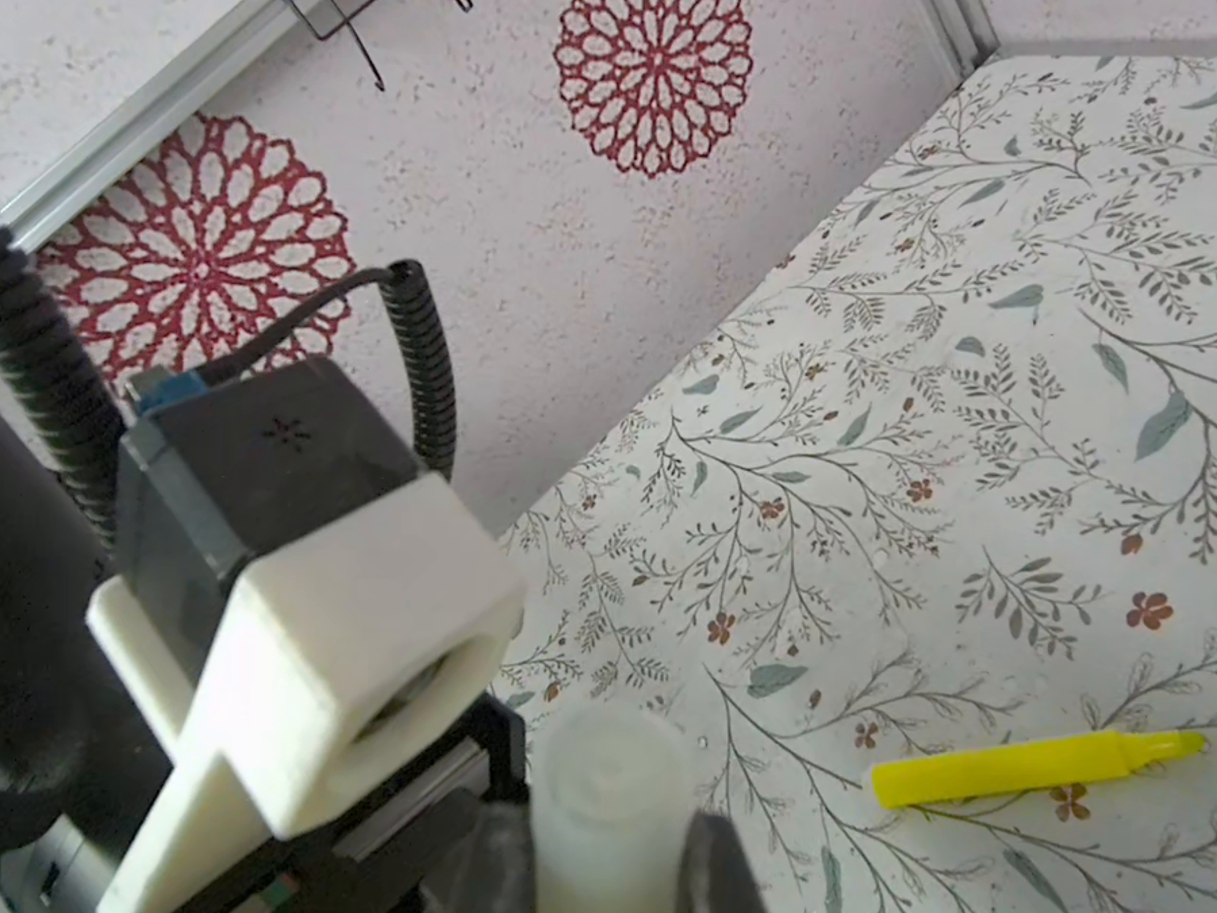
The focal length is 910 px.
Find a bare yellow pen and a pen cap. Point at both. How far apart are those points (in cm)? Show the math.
Bare yellow pen: pixel (1091, 758), depth ≈ 33.1 cm
Pen cap: pixel (613, 758), depth ≈ 8.5 cm
Offset in the image plane ≈ 20.3 cm
Depth offset = 33.1 - 8.5 = 24.6 cm
Total distance = sqrt(offset in the image plane^2 + depth offset^2) = sqrt(20.3^2 + 24.6^2) = 31.9 cm
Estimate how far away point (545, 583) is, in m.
0.624
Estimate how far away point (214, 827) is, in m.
0.123
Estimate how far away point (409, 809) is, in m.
0.157
